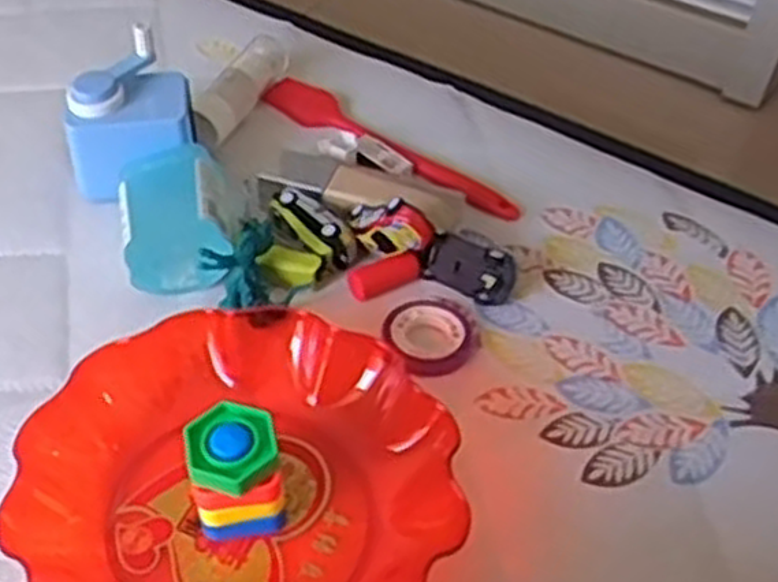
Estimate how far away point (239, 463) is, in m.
0.47
